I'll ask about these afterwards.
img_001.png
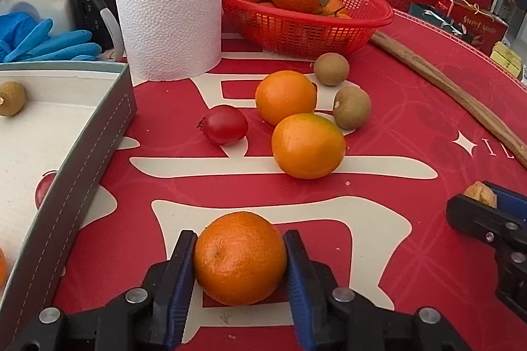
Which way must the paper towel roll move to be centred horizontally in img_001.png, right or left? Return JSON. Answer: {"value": "right"}
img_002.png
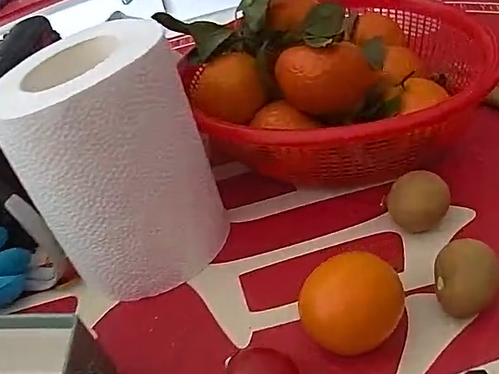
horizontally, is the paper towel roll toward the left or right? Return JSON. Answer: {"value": "left"}
